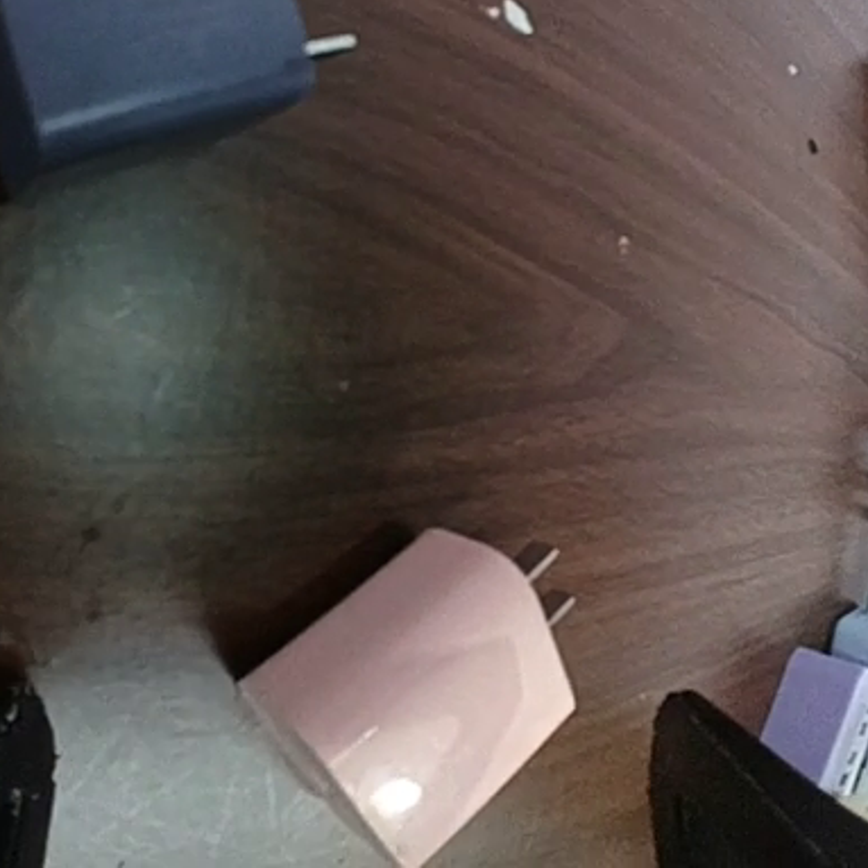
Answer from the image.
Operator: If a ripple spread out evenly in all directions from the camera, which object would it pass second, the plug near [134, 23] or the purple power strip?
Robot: The purple power strip.
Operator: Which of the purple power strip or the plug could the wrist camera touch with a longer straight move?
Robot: The purple power strip.
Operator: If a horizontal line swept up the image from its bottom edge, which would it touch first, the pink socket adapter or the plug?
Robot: The pink socket adapter.
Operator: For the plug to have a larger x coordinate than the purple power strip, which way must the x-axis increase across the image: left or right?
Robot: Left.
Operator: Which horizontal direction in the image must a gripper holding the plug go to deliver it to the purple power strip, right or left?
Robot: Right.
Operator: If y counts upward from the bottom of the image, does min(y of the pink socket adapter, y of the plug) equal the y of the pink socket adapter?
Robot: Yes.
